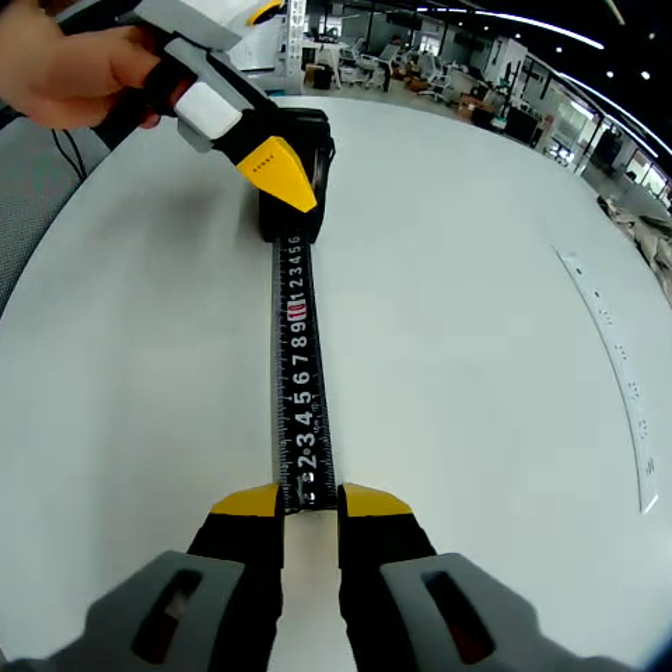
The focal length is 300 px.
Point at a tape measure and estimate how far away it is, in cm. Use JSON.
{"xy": [303, 426], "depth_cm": 12.3}
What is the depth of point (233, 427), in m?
0.14
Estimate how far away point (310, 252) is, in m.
0.18
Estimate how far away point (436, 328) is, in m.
0.18
